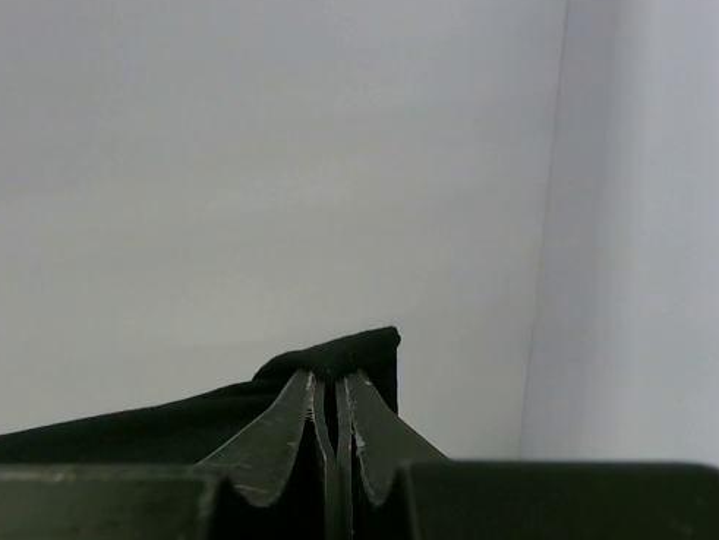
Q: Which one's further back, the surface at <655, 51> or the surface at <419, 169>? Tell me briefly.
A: It's the surface at <419, 169>.
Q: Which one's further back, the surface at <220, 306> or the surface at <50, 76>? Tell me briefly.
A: It's the surface at <220, 306>.
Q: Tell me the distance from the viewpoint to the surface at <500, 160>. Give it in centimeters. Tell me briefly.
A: Maybe 66.9 centimetres.
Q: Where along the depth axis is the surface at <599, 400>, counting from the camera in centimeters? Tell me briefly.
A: Around 63.5 centimetres.
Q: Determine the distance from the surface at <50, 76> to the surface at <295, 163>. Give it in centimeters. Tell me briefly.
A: The distance is about 25.8 centimetres.
